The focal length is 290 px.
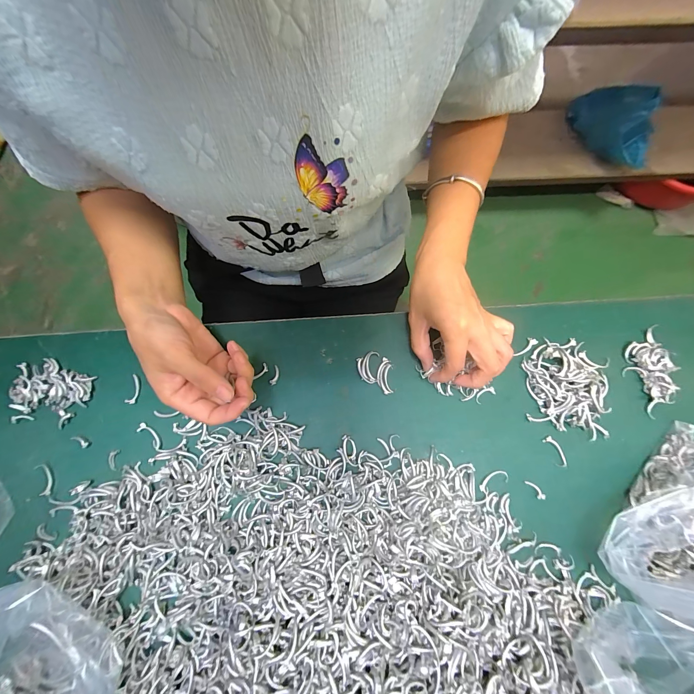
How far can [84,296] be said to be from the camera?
1077 mm

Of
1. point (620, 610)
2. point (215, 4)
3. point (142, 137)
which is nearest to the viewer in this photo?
point (215, 4)

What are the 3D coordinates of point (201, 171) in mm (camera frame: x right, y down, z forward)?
(-99, -119, 199)

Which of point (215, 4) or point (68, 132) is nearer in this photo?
point (215, 4)

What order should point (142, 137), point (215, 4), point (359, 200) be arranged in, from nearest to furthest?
point (215, 4) < point (142, 137) < point (359, 200)

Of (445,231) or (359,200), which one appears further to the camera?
(445,231)

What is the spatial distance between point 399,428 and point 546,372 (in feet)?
0.533

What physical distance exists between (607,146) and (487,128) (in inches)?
36.96

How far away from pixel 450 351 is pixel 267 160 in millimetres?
206

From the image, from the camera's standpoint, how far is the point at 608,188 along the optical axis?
108.5 cm

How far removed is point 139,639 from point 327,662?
0.579 ft

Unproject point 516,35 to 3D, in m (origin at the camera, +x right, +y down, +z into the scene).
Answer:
(0.107, -0.196, 0.185)

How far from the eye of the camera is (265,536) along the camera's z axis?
0.275m

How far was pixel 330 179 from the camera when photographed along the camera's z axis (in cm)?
20.8

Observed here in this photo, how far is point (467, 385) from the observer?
0.282 m

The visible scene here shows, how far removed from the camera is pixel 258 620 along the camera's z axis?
0.830ft

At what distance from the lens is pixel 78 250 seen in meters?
1.112

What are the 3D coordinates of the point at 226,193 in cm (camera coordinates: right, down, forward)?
(-8.8, -11.2, 21.4)

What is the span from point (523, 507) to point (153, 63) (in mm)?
437

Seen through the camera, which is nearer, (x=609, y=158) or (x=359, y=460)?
(x=359, y=460)

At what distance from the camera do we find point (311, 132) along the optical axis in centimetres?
18.4

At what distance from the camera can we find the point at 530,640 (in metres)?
0.245

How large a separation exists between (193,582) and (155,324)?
244 millimetres
